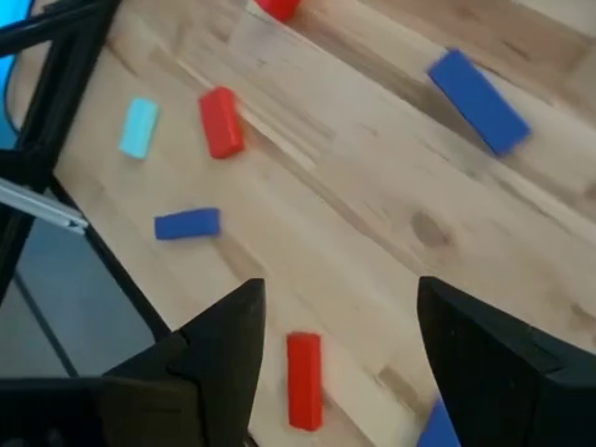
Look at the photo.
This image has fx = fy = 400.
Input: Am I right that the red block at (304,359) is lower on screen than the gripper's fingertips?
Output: Yes.
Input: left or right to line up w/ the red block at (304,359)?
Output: Left for the red block at (304,359).
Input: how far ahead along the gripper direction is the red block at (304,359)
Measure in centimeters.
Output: 17.2 centimeters or so.
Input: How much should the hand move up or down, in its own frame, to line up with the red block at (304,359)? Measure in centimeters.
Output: Move the gripper 16.1 centimeters down.
